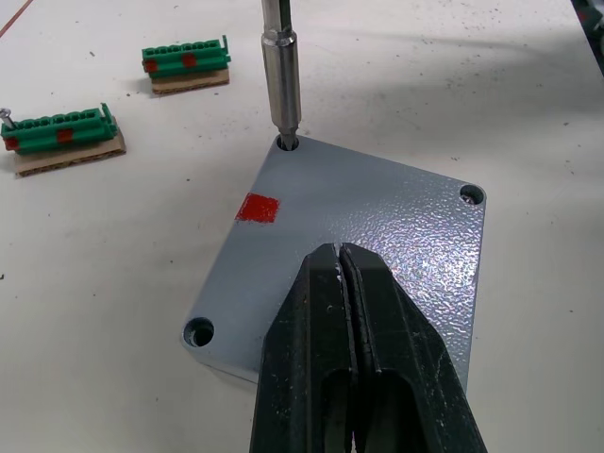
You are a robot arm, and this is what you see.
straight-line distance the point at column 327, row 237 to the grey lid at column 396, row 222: 0.022 metres.
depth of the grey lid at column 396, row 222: 0.113 metres.
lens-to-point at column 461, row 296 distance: 0.100 metres.
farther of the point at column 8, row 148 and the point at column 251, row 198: The point at column 8, row 148.
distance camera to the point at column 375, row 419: 0.062 metres.
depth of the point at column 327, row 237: 0.109 metres.
